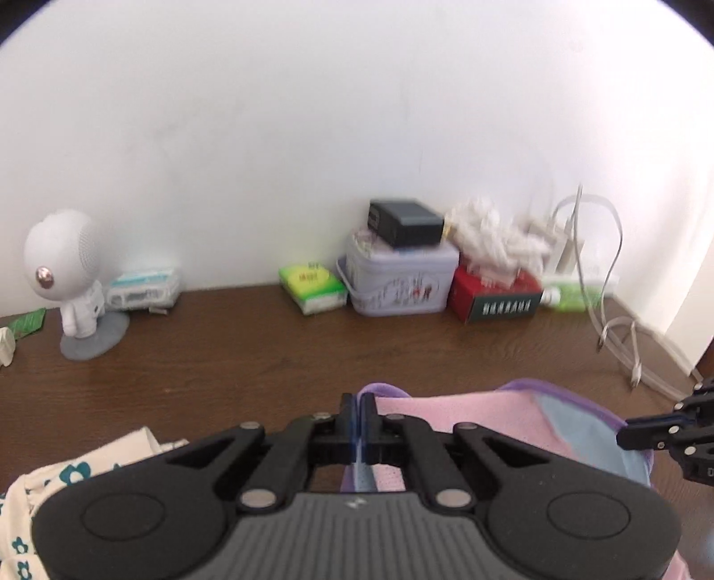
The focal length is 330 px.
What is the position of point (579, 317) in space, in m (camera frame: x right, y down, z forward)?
(0.284, -0.007, 0.357)

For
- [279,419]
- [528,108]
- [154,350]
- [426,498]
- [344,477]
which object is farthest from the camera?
[528,108]

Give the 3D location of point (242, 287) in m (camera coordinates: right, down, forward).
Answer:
(-0.124, -0.038, 0.341)

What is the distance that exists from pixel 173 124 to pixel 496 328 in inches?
14.84

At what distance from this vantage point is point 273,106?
246 mm

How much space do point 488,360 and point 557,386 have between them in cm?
7.2

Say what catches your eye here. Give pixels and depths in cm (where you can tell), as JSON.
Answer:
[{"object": "dark brown wooden table", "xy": [250, 348], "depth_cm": 27.2}, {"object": "red carton", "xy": [496, 297], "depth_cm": 31.5}, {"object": "lavender printed tin", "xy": [400, 279], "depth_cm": 30.2}, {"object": "white round-headed robot figurine", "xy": [67, 277]}]

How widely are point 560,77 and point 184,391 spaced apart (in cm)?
51.3

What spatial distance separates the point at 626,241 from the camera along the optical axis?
1.480ft

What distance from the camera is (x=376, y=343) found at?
0.955 feet

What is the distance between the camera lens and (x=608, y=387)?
10.43 inches

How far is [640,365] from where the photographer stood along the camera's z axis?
277mm

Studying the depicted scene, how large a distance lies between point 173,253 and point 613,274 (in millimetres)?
630

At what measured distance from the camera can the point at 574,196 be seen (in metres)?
0.371

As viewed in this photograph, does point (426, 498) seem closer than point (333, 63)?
Yes

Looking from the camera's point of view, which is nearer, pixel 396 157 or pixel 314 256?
pixel 396 157

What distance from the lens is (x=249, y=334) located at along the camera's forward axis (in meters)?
0.287

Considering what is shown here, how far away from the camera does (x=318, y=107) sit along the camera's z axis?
10.08 inches
